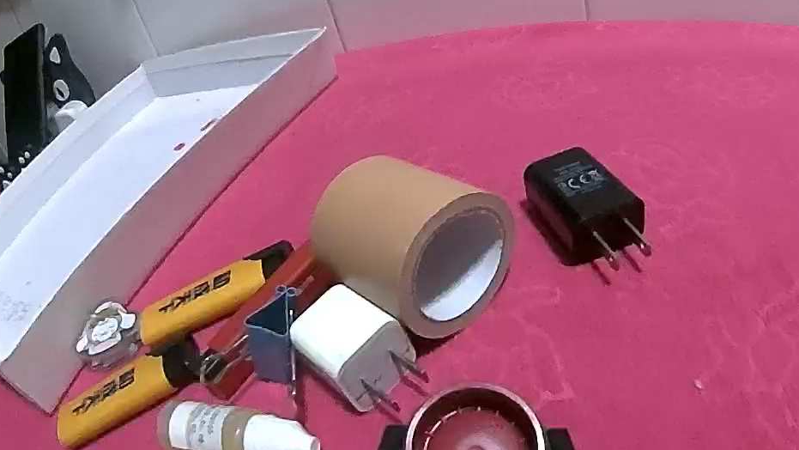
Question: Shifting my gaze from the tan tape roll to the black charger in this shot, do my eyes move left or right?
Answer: right

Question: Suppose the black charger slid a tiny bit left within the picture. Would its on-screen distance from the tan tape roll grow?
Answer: no

